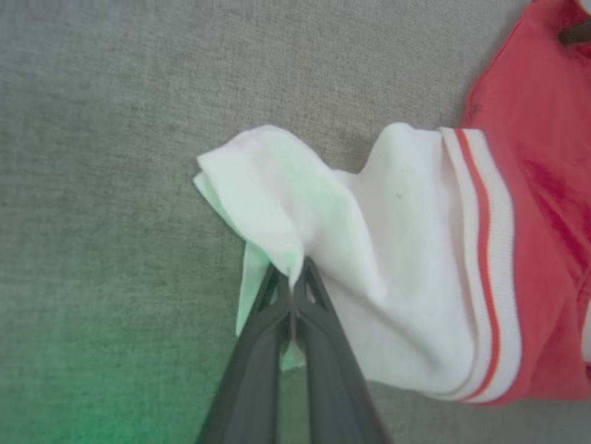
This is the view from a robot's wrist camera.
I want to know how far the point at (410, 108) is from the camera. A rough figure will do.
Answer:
It's about 14 cm away.
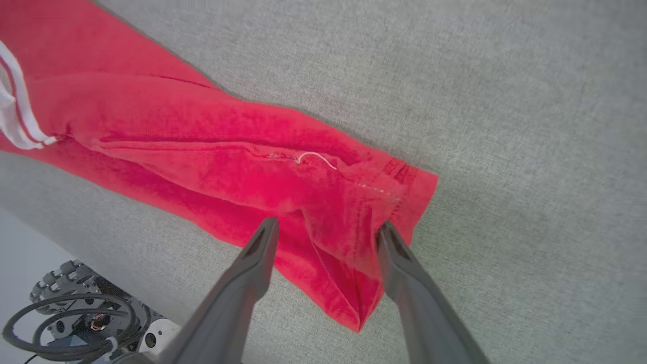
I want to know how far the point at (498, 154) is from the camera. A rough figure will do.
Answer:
It's about 15 cm away.
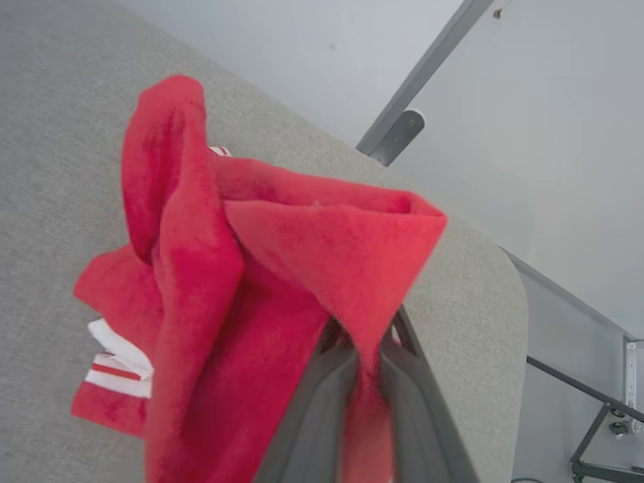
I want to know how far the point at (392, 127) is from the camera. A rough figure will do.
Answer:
It's about 53 cm away.
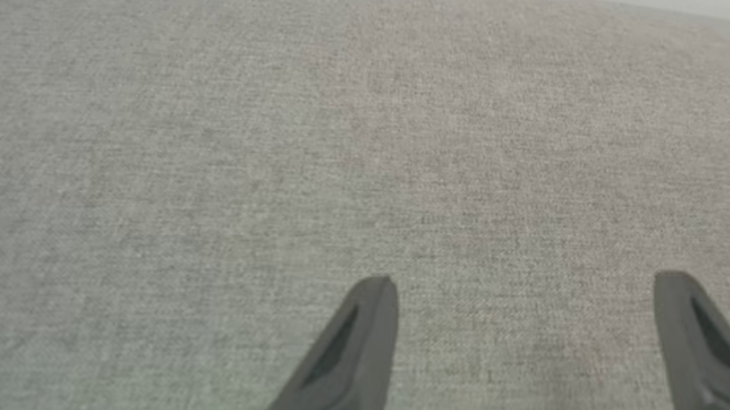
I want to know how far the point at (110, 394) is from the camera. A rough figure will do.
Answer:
It's about 14 cm away.
